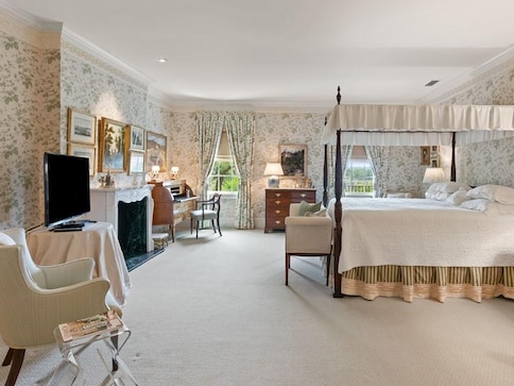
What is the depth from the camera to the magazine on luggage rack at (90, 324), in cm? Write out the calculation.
Opposite edges: (57, 332), (121, 318)
Actual size across the view ≈ 38.2 cm
Size in the image = sqrt((121 - 57)^2 + (332 - 318)^2) = 66 px
Focal length ≈ 310 px
Depth = focal length * actual size / size in the image = 310 * 38.2 / 66 = 179.4 cm
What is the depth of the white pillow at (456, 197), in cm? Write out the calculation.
Opposite edges: (446, 204), (466, 190)
Actual size across the view ≈ 34.3 cm
Size in the image = sqrt((466 - 446)^2 + (204 - 190)^2) = 24 px
Depth = focal length * actual size / size in the image = 310 * 34.3 / 24 = 443.0 cm
